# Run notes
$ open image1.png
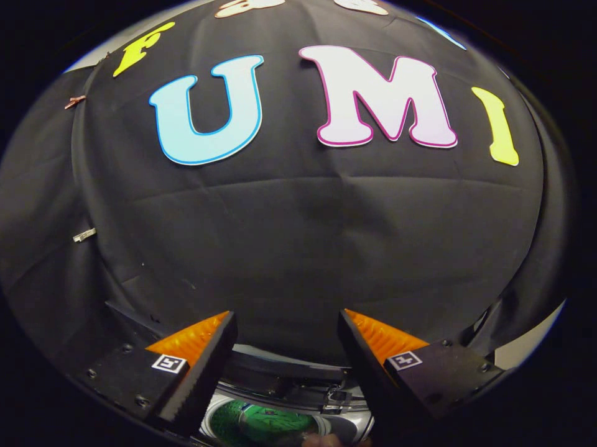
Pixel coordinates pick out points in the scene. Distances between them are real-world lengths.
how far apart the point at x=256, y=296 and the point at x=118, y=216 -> About 21.7 inches
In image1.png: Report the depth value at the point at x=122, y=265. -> About 21.5 inches
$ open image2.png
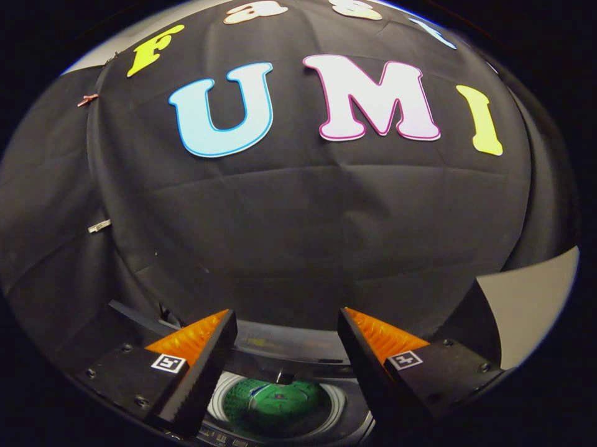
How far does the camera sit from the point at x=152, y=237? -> About 23.7 inches
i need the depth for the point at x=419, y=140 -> About 17.0 inches
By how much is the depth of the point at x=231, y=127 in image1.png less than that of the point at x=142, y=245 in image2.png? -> 9.8 inches
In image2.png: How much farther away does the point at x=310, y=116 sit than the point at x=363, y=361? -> About 14.0 inches
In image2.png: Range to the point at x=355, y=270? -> About 23.2 inches
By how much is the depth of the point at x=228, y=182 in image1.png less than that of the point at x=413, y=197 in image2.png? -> 2.7 inches
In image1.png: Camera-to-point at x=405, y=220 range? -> About 16.9 inches
